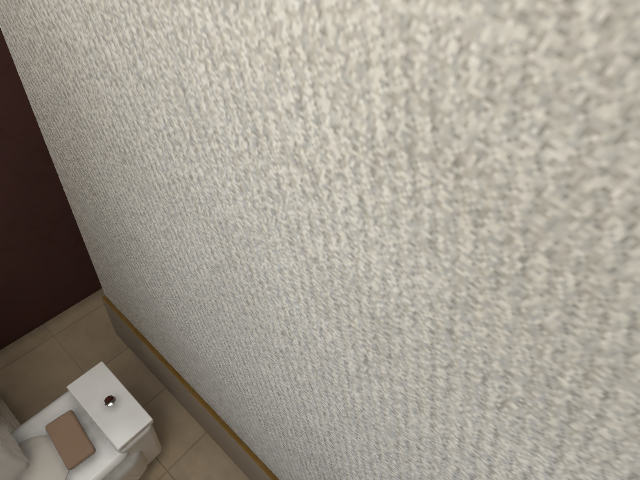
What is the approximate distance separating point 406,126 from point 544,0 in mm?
140

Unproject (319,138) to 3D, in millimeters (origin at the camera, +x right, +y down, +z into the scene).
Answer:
(-1, -116, 453)

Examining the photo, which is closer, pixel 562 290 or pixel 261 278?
pixel 562 290

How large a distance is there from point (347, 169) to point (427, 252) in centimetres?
12.9

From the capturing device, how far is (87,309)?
227.9cm

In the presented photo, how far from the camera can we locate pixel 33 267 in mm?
1898

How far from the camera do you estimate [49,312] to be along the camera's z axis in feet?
7.09

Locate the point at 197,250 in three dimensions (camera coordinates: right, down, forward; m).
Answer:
(-0.261, 0.022, 0.847)

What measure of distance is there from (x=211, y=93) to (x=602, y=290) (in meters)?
0.50

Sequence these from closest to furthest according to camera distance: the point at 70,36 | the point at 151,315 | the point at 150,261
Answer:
the point at 70,36, the point at 150,261, the point at 151,315

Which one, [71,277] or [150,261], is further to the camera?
[71,277]

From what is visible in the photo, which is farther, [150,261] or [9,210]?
[9,210]

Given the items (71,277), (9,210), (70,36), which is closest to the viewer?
(70,36)

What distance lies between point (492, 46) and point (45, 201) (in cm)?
195.6

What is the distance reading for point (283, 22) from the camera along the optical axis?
402 millimetres

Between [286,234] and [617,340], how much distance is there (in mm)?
410

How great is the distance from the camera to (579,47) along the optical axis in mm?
262

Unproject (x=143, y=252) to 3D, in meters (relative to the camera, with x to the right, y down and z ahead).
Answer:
(-0.486, 0.034, 1.096)

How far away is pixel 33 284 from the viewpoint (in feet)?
6.43

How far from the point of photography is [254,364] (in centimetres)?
99.0

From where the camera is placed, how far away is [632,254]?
307 millimetres

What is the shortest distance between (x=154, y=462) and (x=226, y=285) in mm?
1523

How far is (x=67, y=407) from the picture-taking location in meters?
1.58
